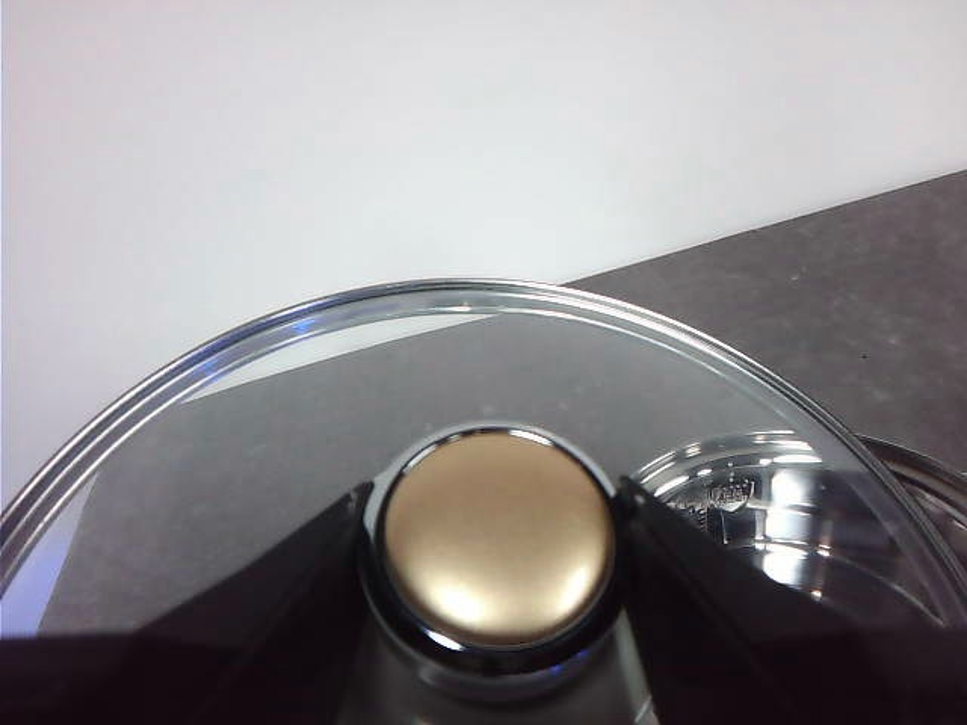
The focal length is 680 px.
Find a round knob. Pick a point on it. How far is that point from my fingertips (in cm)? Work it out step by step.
Where the fingertips would meet: at (494, 501), depth ≈ 13.3 cm
Round knob: at (499, 535), depth ≈ 10.3 cm
Ahead = object depth - fingertip depth = 10.3 - 13.3 = -3.0 cm
Right of the fingertips ≈ 0.1 cm
Down from the fingertips ≈ -0.1 cm
Distance = √(ahead² + right² + down²) = √((-3.0)² + 0.1² + (-0.1)²) = 3.0 cm
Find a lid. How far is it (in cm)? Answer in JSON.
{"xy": [494, 407], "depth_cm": 73.6}
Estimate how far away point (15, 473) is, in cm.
84.4
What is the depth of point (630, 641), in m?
0.113
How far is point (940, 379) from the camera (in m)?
0.641
